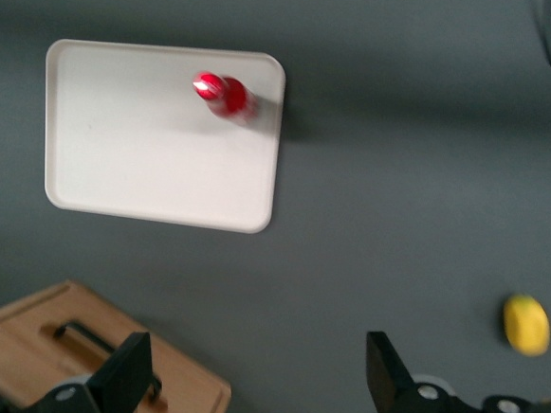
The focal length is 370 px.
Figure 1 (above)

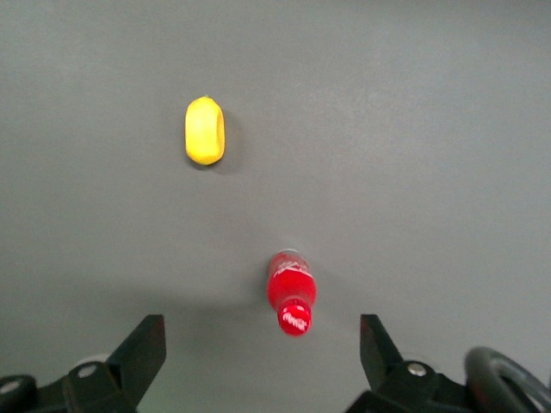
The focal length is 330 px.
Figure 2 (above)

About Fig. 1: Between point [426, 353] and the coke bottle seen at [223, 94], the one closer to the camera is the coke bottle seen at [223, 94].
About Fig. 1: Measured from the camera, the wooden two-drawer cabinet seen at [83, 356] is 0.493 m away.
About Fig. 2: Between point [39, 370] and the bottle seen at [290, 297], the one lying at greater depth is point [39, 370].
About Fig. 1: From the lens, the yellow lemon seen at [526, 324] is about 0.508 m away.
